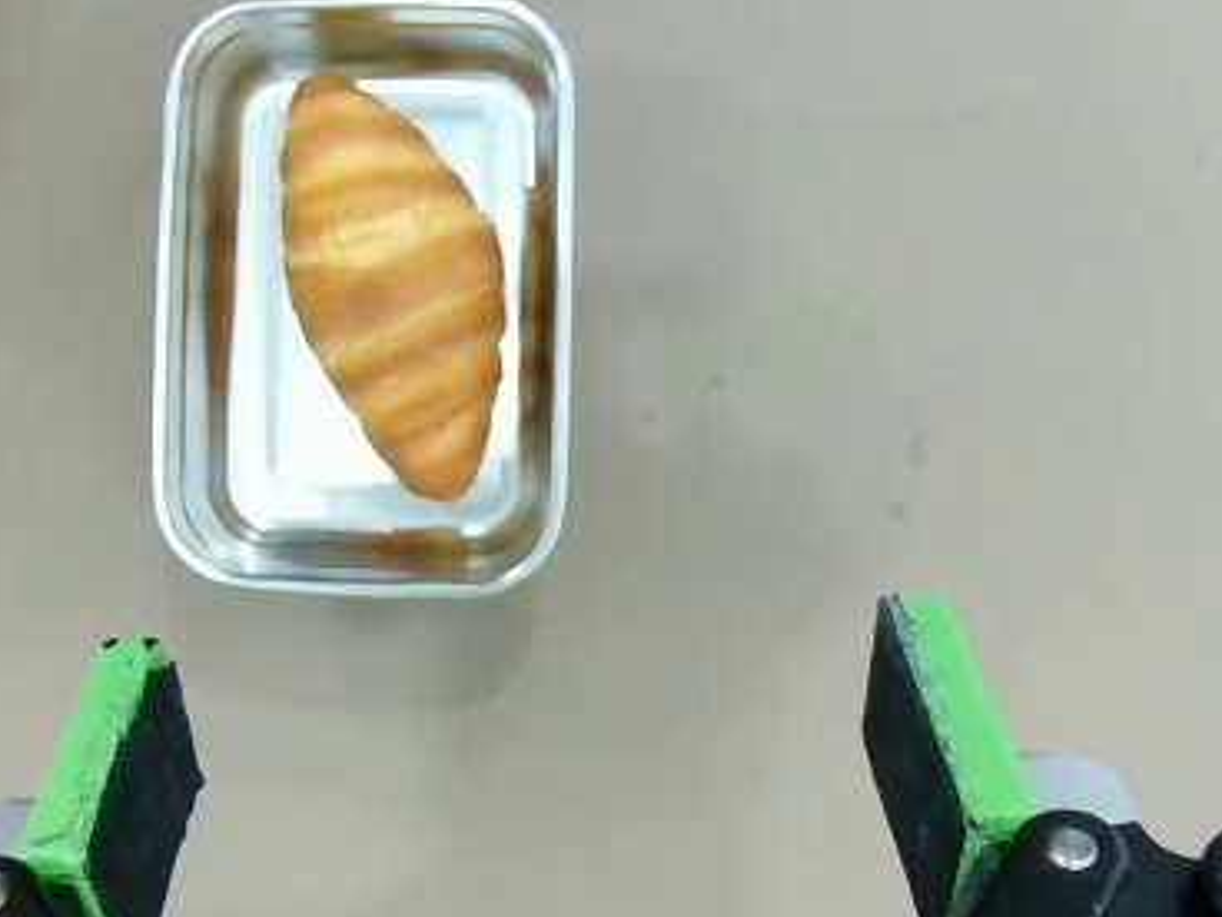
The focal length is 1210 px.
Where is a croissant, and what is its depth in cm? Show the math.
Location: (390, 250)
Edges: (393, 111), (393, 470)
Size in pixels = 470 − 111 = 359 px
Physical size ≈ 11.8 cm
Depth = focal length × physical size ÷ size in pixels = 1210 × 11.8 ÷ 359 = 39.8 cm
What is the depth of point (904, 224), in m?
0.42
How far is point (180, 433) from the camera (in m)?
0.38
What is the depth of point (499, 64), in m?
0.40
